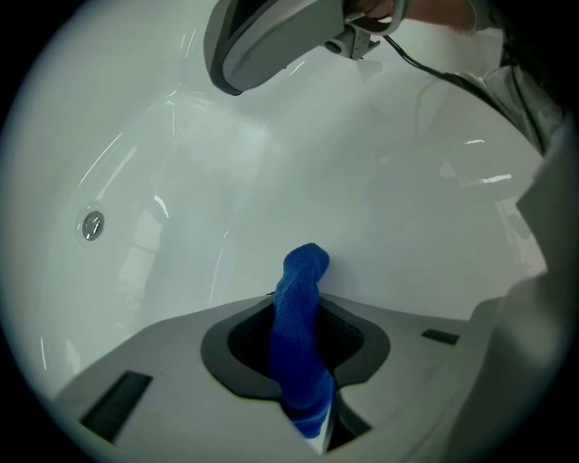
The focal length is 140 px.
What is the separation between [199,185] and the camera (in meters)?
0.258

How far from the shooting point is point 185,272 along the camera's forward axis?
212 mm

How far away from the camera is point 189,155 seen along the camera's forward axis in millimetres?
271

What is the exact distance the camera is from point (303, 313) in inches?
2.74

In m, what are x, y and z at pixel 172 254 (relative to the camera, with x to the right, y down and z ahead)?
(-0.228, 0.046, 0.213)

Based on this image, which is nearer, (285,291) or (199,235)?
(285,291)

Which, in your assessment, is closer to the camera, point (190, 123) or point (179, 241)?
point (179, 241)

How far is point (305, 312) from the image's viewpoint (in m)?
0.070

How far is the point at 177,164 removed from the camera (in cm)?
25.5

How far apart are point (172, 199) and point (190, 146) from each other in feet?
0.525

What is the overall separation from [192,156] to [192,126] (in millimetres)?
133

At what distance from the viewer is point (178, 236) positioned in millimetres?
228

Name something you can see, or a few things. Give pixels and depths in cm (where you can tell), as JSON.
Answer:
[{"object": "tub wall", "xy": [270, 180]}, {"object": "blue cloth", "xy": [298, 307], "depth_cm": 7.0}]

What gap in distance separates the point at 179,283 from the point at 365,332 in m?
0.288

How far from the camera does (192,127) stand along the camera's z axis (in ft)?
0.950

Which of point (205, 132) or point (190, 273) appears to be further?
point (205, 132)

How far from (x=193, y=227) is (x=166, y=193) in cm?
10.6

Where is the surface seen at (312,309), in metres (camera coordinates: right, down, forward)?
(0.013, 0.046, 0.073)
